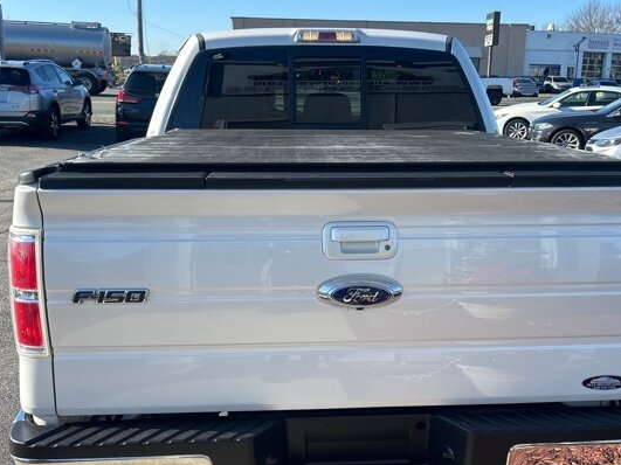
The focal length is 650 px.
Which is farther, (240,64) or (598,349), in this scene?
(240,64)

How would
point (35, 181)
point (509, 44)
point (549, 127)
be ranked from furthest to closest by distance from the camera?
point (509, 44) → point (549, 127) → point (35, 181)

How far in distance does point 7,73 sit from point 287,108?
1398cm

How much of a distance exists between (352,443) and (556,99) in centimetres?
1771

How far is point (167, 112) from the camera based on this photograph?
4.25 metres

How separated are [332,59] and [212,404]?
279 centimetres

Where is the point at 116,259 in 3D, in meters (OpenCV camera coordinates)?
(-0.59, 0.08, 2.02)

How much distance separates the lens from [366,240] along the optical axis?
2.03 meters

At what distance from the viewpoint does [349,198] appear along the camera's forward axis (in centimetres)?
203

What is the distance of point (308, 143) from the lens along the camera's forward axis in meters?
3.24

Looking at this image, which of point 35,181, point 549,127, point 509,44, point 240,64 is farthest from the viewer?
point 509,44

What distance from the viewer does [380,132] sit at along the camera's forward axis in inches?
156

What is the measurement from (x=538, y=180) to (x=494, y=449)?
0.88 m

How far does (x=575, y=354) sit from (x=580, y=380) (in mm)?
102

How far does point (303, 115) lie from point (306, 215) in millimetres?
2413

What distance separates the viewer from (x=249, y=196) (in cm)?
201

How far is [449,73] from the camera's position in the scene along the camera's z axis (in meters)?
4.36

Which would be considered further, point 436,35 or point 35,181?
point 436,35

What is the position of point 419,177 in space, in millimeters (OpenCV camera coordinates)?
(346, -177, 2037)

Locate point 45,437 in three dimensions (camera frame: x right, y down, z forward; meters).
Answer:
(-0.84, 0.65, 2.11)

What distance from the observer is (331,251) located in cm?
204

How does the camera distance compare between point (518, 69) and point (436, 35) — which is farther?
point (518, 69)

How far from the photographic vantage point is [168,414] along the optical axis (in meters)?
2.17
